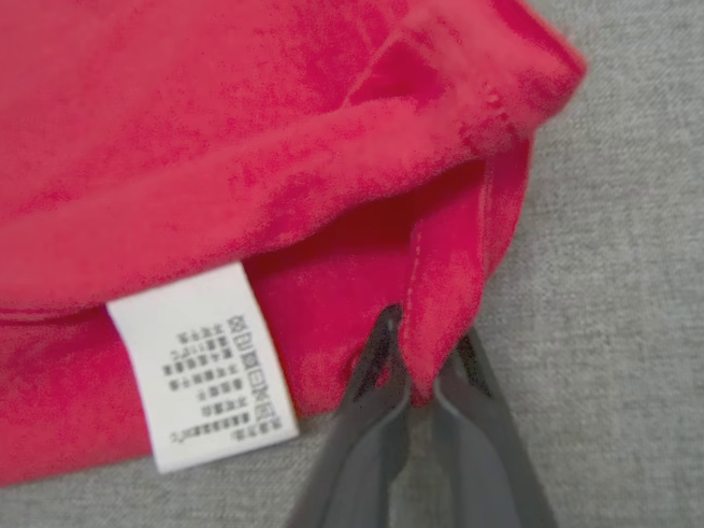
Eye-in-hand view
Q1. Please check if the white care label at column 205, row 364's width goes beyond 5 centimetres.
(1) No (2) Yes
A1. 1

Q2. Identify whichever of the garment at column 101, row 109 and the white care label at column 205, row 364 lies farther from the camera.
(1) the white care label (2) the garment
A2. 2

